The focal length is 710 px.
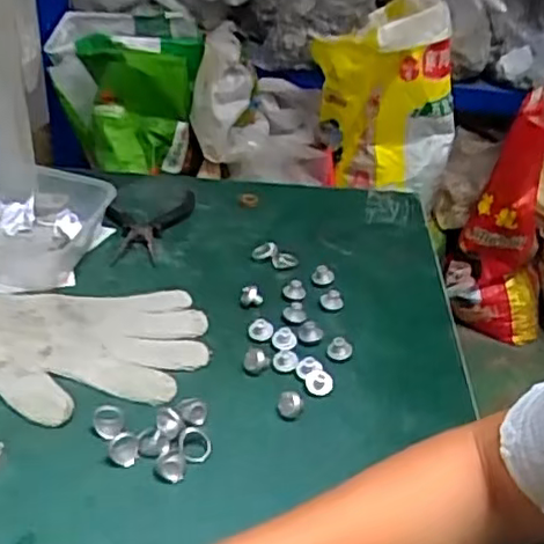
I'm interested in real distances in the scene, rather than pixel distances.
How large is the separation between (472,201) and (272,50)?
25.27 inches

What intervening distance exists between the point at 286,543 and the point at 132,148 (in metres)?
1.495

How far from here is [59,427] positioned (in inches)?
20.32

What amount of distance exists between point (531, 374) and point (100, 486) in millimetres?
1601

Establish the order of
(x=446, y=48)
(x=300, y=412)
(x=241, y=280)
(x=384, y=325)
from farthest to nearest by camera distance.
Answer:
(x=446, y=48)
(x=241, y=280)
(x=384, y=325)
(x=300, y=412)

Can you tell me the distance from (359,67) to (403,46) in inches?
4.17

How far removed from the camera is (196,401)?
1.770ft

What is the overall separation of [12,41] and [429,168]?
3.725ft

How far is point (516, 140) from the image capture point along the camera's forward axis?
5.375 feet

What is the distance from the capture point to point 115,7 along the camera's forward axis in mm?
1888

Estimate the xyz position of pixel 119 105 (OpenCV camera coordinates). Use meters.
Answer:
(-0.359, -0.392, 1.754)

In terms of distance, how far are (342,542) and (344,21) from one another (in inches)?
63.51

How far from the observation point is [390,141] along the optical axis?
166.5 centimetres

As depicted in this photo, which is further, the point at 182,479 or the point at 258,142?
the point at 258,142

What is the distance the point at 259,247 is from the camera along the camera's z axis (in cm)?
72.3

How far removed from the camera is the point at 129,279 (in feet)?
2.228

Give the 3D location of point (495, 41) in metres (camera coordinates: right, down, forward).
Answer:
(0.584, -0.600, 1.868)

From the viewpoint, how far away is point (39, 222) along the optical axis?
2.452 feet

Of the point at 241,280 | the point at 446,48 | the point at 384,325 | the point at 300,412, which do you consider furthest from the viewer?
the point at 446,48

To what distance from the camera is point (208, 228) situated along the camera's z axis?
2.530 feet

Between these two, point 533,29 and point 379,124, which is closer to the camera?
point 379,124

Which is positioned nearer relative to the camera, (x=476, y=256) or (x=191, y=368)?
(x=191, y=368)

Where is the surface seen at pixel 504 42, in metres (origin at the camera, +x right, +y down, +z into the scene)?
(0.608, -0.600, 1.877)
